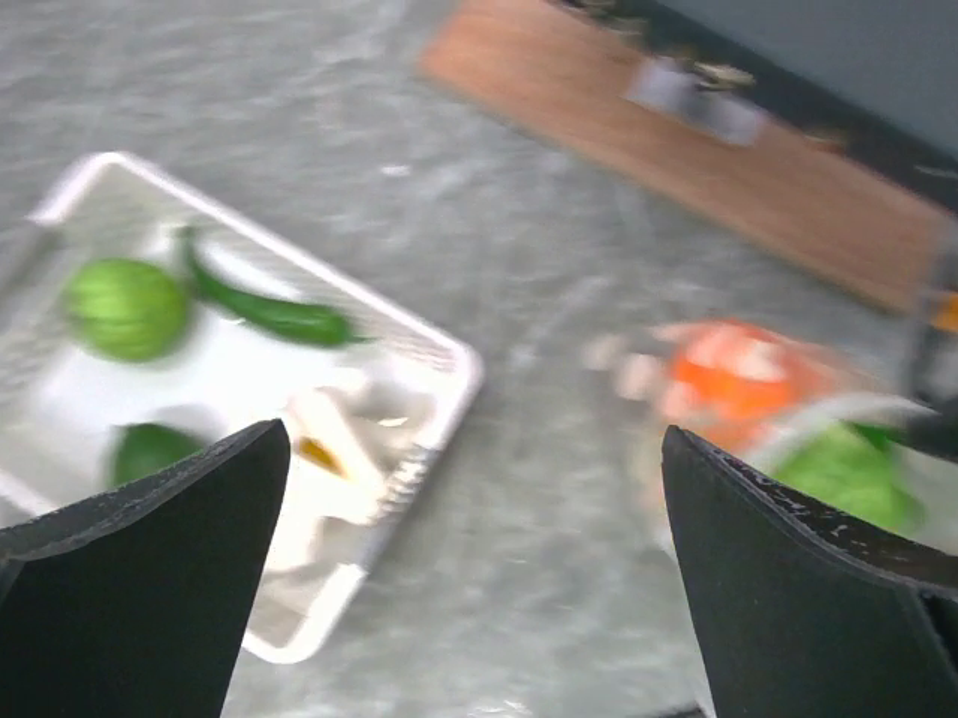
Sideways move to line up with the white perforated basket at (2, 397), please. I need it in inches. 13.3 inches to the left.
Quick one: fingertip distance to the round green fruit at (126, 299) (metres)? ~0.360 metres.
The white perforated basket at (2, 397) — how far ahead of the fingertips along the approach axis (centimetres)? ~17.5 centimetres.
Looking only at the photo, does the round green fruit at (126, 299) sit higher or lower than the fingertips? Higher.
